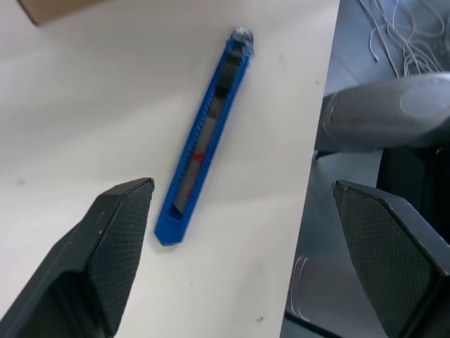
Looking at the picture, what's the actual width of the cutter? Maybe 0.016 m.
